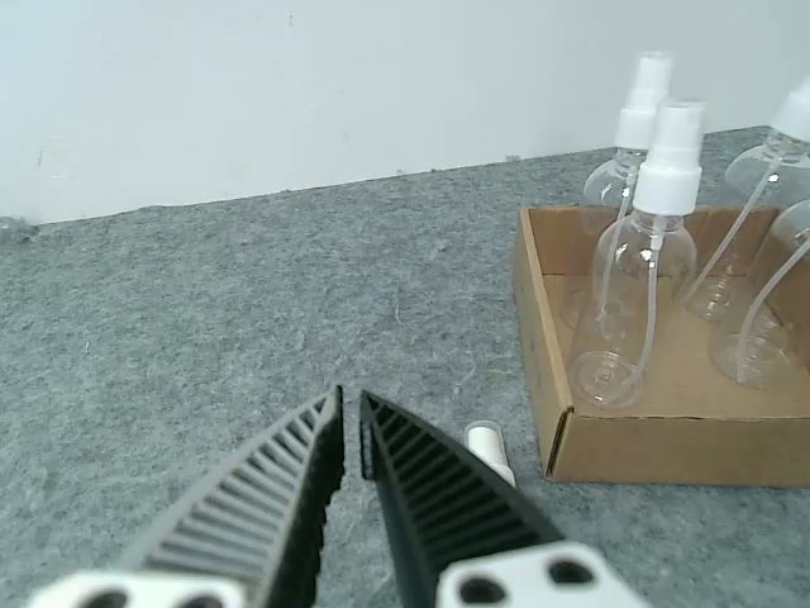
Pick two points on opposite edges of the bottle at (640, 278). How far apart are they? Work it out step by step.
True size ≈ 13.7 cm
Edges: (608, 407), (684, 102)
Apparent size = √((684 − 608)² + (407 − 102)²) = 314 px
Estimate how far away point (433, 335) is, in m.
0.310
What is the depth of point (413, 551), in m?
0.083
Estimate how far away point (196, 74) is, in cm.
37.8
